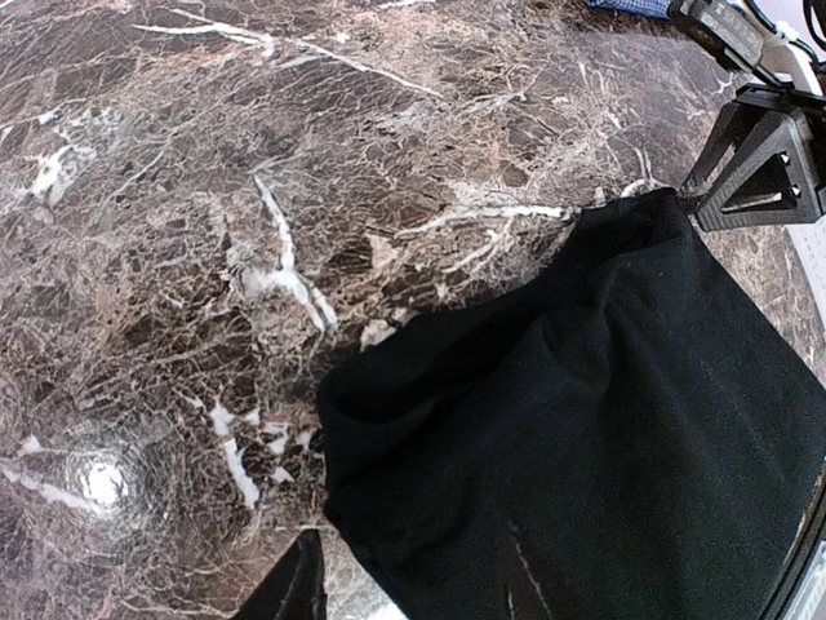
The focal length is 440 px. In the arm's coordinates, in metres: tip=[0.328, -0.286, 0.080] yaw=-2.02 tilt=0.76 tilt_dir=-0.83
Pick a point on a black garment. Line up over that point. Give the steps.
Black garment: pixel (595, 442)
Going straight down, the gripper lands at: (365, 515)
Error right in the picture ≈ 0.094 m
Error up in the picture ≈ 0.020 m
Picture right, in the arm's axes = (cos(yaw), sin(yaw)) = (cos(-2.02), sin(-2.02)) = (-0.434, -0.901)
Picture up, in the arm's axes = (-sin(yaw), cos(yaw)) = (0.901, -0.434)
Move = error right × picture right + error up × picture up = 0.094 × (-0.434, -0.901) + 0.020 × (0.901, -0.434) = (-0.023, -0.093) m
New position = tip + move = (0.328, -0.286) + (-0.023, -0.093) = (0.305, -0.379) m
Distance to move = √((-0.023)² + (-0.093)²) = 0.096 m
Lined up already (within 0.02 m)? 0.096 ≥ 0.02, so no
